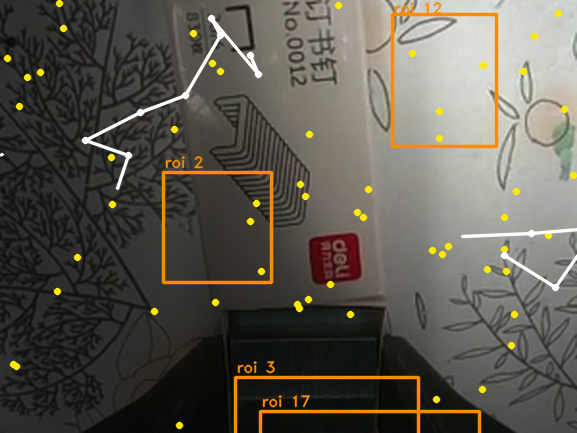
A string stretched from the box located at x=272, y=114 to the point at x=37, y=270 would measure 6.0 cm.
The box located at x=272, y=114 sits 12.3 cm from the camera.
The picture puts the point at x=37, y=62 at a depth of 13.8 cm.
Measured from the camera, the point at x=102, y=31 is 13.6 cm away.
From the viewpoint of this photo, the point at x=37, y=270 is 14.9 cm away.
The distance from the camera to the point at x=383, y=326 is 13.5 cm.
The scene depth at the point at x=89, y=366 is 15.5 cm.
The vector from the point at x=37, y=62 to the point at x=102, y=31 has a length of 1.3 cm.
